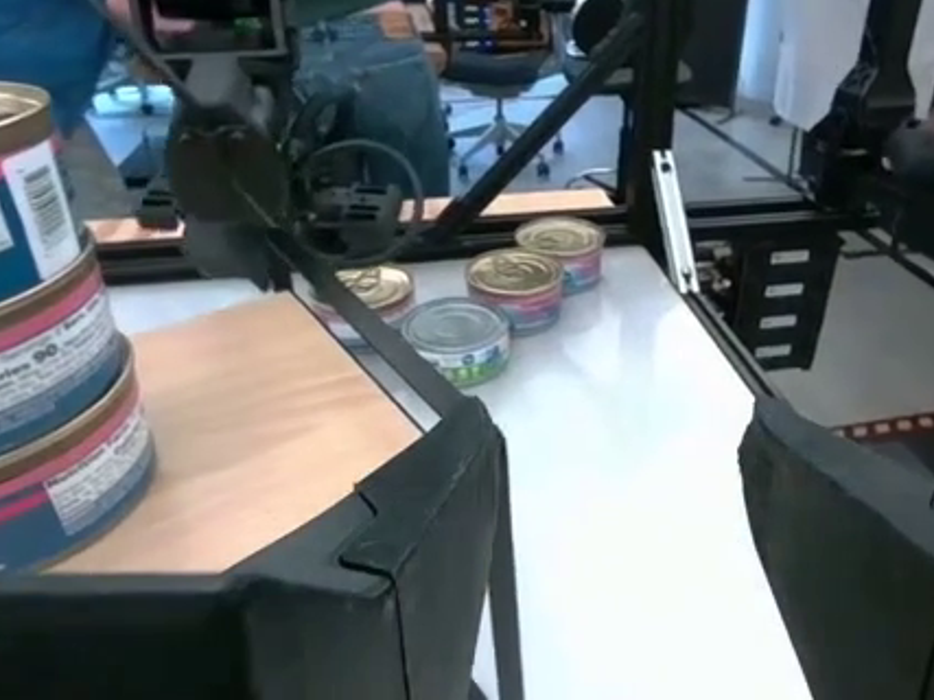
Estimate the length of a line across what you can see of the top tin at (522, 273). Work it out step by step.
Actual size ≈ 8.5 cm
Endpoints: (467, 273), (563, 273)
Size in pixels = 563 - 467 = 96 px
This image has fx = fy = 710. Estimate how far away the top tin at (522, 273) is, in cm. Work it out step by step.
Distance = focal length × actual size / size in pixels = 710 × 8.5 / 96 = 62.9 cm
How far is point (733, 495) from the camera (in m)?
0.46
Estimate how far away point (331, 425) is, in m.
0.27
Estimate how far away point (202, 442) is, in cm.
26.1
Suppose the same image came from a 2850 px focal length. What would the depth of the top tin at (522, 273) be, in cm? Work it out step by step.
Distance = focal length × actual size / size in pixels = 2850 × 8.5 / 96 = 252.3 cm
